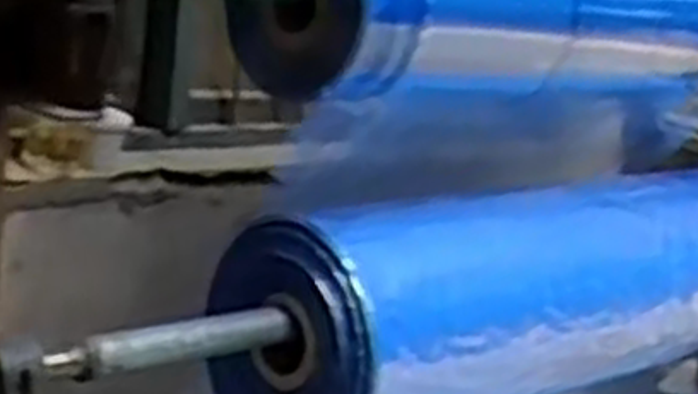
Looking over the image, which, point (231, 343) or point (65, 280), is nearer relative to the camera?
point (231, 343)

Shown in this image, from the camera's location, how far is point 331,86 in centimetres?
133.2

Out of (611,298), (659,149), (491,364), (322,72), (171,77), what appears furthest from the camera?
(659,149)

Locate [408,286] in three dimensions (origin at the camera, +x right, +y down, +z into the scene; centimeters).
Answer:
(6.4, 9.7, 140.6)

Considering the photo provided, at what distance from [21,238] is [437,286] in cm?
63.5

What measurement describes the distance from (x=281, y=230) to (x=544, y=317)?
0.356m

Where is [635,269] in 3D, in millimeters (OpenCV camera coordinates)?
(380, 96, 1710)

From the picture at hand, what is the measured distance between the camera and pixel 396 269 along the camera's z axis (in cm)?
140.4

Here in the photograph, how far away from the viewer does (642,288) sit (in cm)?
173.4

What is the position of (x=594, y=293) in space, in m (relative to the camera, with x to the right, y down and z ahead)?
(0.313, 0.123, 1.650)

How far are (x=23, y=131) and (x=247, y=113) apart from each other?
429 millimetres

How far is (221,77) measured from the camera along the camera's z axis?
201.0 cm

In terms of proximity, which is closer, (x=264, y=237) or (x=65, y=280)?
(x=264, y=237)

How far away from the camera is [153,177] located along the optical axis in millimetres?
1819

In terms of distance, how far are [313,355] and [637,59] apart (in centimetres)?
62.4

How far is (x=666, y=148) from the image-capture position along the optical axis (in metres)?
2.156

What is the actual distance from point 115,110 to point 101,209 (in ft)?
0.457

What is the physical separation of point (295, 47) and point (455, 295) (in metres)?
0.331

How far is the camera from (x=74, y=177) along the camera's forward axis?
170.0cm

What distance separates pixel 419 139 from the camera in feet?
6.031

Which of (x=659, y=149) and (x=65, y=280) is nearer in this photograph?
(x=65, y=280)

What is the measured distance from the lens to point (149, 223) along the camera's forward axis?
72.41 inches

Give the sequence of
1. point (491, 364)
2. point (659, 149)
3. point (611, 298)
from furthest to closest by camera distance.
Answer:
point (659, 149) → point (611, 298) → point (491, 364)
